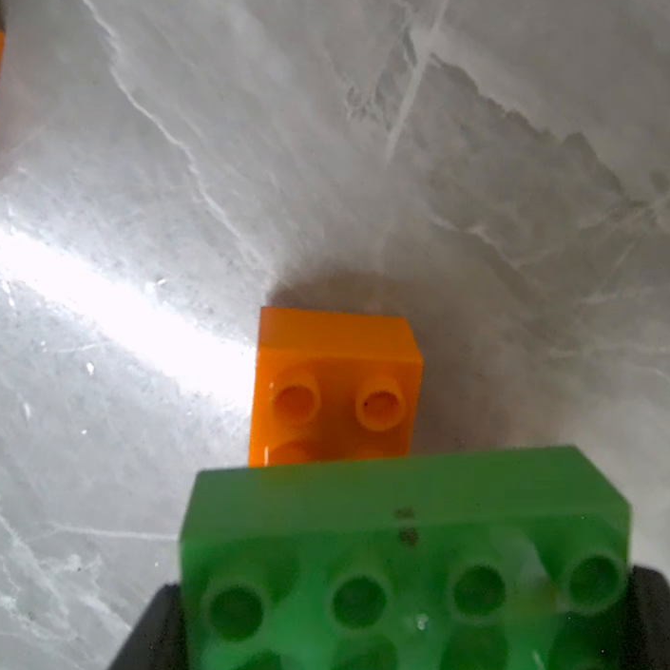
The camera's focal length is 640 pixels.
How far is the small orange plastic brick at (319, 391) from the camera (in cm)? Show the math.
Actual size ≈ 3.1 cm
Edges: (256, 386), (418, 399)
Apparent size = √((418 − 256)² + (399 − 386)²) = 163 px
Distance = focal length × actual size ÷ apparent size = 640 × 3.1 ÷ 163 = 12.2 cm
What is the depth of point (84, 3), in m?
0.121
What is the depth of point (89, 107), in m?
0.127
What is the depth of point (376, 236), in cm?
13.5
